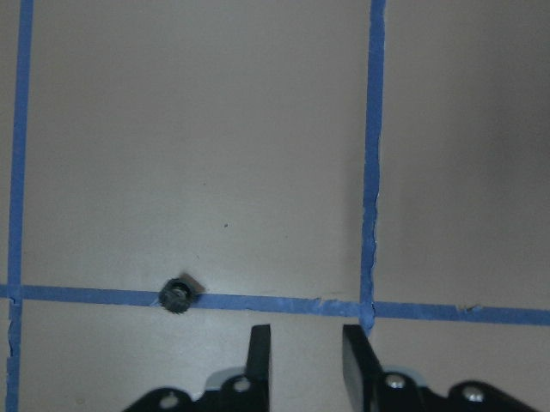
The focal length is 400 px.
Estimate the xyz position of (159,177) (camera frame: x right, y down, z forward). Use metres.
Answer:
(-0.080, -0.020, 0.272)

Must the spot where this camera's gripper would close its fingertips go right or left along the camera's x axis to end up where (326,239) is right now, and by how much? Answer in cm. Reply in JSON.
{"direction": "right", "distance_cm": 2.1}

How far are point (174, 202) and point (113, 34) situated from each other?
4.92 inches

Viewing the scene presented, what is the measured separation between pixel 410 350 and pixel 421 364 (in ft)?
0.036

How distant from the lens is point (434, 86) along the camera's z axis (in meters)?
0.255

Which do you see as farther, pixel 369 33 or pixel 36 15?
pixel 36 15

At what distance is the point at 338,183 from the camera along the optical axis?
26.0 centimetres

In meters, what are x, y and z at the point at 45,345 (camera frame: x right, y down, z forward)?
(-0.161, 0.097, 0.277)

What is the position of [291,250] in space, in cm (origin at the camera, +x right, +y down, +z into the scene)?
(1.0, 2.9, 26.2)

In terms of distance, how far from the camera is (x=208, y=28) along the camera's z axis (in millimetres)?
270

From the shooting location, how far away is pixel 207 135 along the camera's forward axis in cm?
26.9

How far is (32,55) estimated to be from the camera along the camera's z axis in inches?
11.11

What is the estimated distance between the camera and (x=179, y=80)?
27.1 cm

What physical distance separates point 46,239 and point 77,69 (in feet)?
0.399

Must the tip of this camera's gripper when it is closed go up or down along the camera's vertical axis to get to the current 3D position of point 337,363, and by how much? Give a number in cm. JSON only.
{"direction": "down", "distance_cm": 4.4}

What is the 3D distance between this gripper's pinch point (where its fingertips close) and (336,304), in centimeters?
10.2

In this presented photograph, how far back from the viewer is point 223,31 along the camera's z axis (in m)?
0.269

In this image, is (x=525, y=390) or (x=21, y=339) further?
(x=21, y=339)

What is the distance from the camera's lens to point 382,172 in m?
0.257

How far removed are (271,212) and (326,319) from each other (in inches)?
3.08

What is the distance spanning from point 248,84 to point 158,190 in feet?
0.307

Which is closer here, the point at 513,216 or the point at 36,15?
the point at 513,216

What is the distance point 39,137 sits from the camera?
0.281 metres

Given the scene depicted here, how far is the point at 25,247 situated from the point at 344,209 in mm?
223

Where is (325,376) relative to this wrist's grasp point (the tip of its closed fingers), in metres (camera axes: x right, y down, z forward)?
(0.020, 0.053, 0.098)
